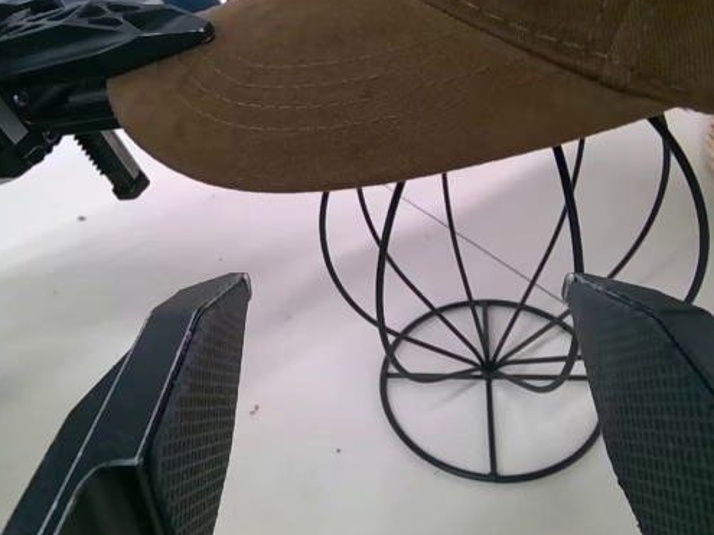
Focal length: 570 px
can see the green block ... NO
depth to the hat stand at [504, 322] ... 0.365m
